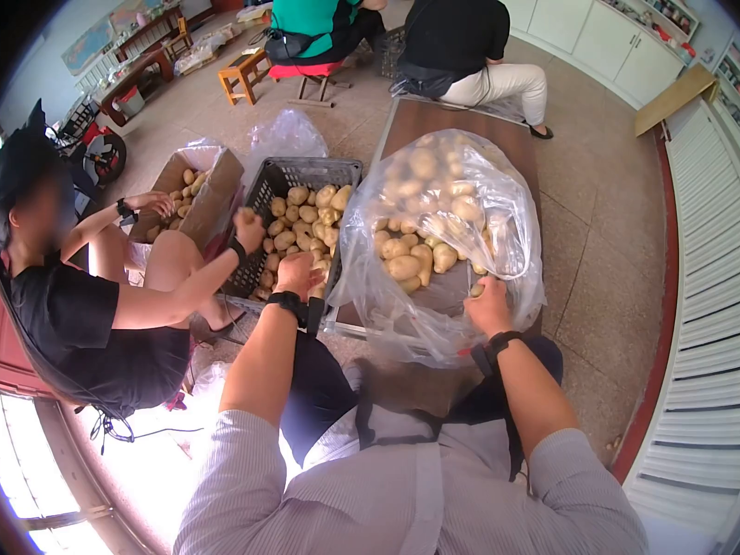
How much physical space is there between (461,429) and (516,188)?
54.3 cm

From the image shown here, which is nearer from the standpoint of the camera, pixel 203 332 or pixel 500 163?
pixel 500 163

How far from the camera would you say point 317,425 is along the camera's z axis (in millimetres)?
440

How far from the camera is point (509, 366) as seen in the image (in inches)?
16.77

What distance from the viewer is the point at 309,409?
439 millimetres

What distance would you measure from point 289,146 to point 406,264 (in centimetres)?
82.8

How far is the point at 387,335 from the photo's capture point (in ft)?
1.96

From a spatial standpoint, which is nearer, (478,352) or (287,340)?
(287,340)

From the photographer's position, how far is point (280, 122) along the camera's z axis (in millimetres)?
1186

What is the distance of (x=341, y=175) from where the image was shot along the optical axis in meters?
0.90

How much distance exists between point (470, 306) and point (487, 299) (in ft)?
0.12

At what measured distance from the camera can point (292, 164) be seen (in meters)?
0.86

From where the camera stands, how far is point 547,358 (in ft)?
1.69

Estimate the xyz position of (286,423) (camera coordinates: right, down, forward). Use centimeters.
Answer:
(-15.3, 25.9, 44.7)

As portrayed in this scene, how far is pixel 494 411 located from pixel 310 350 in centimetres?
52.2

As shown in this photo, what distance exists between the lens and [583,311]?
3.051 ft

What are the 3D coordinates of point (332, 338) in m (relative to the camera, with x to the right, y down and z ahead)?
(-0.128, 0.205, 0.943)

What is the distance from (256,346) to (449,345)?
1.302 ft

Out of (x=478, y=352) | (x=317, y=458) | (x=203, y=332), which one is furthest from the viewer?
(x=203, y=332)

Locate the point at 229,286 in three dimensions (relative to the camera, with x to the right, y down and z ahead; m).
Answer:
(-0.418, 0.023, 0.774)

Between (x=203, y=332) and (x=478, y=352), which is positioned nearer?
(x=478, y=352)

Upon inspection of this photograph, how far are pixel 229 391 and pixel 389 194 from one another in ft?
1.91

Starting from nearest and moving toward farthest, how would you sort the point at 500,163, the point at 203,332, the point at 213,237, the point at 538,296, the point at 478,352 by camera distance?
the point at 478,352 → the point at 538,296 → the point at 500,163 → the point at 213,237 → the point at 203,332
